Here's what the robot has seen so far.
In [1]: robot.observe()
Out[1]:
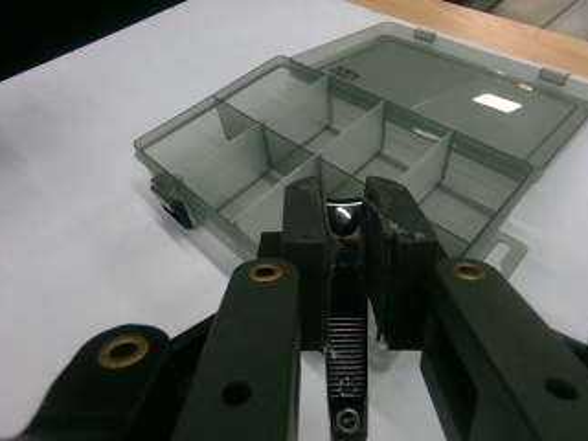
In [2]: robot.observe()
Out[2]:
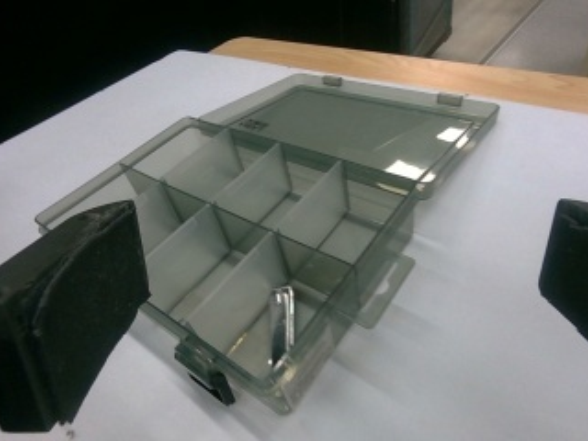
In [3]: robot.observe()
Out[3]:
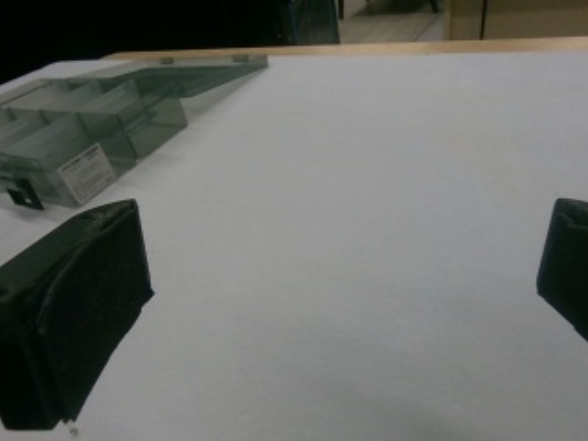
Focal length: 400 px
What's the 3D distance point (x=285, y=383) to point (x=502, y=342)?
approx. 8.2 cm
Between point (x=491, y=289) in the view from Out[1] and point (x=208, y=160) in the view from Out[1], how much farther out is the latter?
approx. 16.8 cm
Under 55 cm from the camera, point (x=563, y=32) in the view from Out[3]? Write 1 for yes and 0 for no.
0
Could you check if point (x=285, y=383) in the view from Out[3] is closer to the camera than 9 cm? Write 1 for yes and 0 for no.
0
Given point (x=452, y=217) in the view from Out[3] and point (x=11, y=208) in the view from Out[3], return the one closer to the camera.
point (x=452, y=217) in the view from Out[3]
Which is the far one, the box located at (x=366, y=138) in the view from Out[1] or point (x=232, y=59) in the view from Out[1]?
point (x=232, y=59) in the view from Out[1]
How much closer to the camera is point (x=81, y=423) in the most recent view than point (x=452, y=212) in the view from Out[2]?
8.9 cm
